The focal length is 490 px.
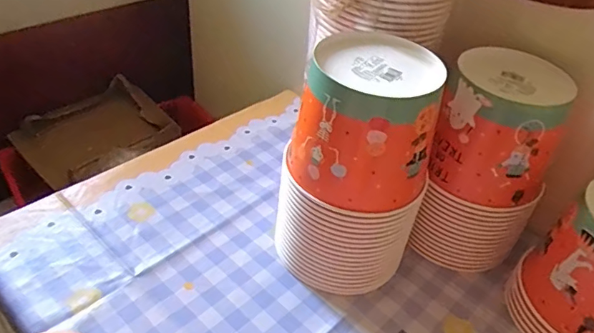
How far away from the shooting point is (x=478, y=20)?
82.0 cm

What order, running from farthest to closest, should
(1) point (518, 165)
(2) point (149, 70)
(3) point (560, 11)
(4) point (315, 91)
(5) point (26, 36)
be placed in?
(2) point (149, 70)
(5) point (26, 36)
(3) point (560, 11)
(1) point (518, 165)
(4) point (315, 91)

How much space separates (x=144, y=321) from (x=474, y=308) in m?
0.389

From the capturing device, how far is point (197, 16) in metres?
1.252

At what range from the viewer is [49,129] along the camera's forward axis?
105.3cm

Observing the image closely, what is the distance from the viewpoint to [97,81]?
1189mm

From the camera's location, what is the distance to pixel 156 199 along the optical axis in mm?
689

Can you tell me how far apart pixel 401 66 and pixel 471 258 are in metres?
0.285

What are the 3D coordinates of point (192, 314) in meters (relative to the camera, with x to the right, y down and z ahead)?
(-0.118, 0.167, 0.557)

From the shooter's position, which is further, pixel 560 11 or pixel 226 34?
pixel 226 34

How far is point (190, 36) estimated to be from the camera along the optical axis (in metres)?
1.271

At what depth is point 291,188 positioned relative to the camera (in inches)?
21.90

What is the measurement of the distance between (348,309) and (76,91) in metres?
0.896

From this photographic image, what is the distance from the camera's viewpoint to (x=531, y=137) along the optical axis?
1.735 ft

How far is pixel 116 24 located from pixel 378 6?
76.3 cm

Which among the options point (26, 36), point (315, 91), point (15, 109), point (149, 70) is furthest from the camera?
point (149, 70)

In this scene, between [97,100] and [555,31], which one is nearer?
[555,31]

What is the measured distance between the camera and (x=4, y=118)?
109.6 centimetres

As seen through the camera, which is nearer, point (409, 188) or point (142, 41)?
point (409, 188)

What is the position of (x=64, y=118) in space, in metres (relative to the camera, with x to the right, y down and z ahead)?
(-0.508, -0.105, 1.078)

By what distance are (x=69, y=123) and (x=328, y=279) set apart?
0.758 m

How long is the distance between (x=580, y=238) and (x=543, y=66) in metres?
0.202

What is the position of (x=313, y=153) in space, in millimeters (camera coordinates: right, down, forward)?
(17, -13, 504)
